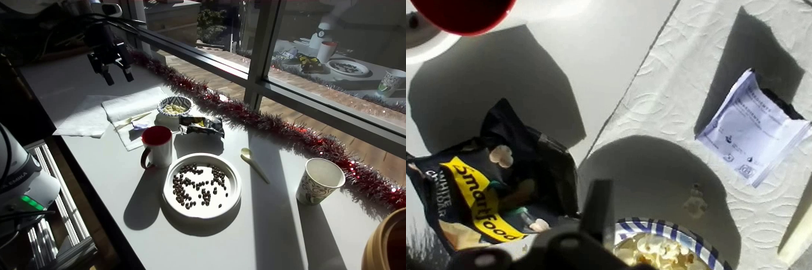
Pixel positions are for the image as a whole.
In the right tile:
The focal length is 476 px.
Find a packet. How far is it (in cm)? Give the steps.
Position in the image: (755, 128)
Edges: (722, 103), (784, 158)
Size in the image = √((784 - 722)² + (158 - 103)²) = 83 px
Physical size ≈ 6.0 cm
Distance from the camera = focal length · physical size / size in the image = 476 · 6.0 / 83 = 34.4 cm
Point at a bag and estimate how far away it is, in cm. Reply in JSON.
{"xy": [495, 192], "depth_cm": 40.0}
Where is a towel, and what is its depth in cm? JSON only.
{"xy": [684, 57], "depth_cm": 36.5}
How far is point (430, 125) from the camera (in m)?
0.477
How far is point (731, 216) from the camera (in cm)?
38.7
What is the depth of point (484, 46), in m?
0.431
